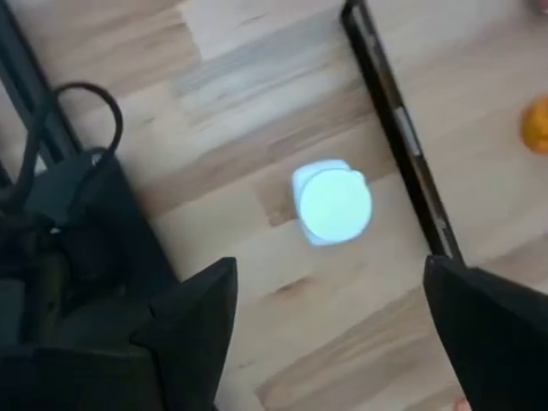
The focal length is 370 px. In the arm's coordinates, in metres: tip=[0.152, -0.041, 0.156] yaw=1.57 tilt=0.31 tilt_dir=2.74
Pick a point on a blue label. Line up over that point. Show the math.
Blue label: at (330, 203)
Going straight down, the gripper lands at: (284, 219)
Offset right in the image ≈ 0.018 m
Offset up in the image ≈ 0.016 m
Image right, in the arm's axes = (cos(yaw), sin(yaw)) = (cos(1.57), sin(1.57)) = (0.001, 1.000)
Image up, in the arm's axes = (-sin(yaw), cos(yaw)) = (-1.000, 0.001)
Move = offset right × image right + offset up × image up = 0.018 × (0.001, 1.000) + 0.016 × (-1.000, 0.001) = (-0.016, 0.018) m
New position = tip + move = (0.152, -0.041) + (-0.016, 0.018) = (0.136, -0.023) m
Length of the move = √((-0.016)² + 0.018²) = 0.024 m
Lined up before the move (within 0.02 m)? 0.024 ≥ 0.02, so no
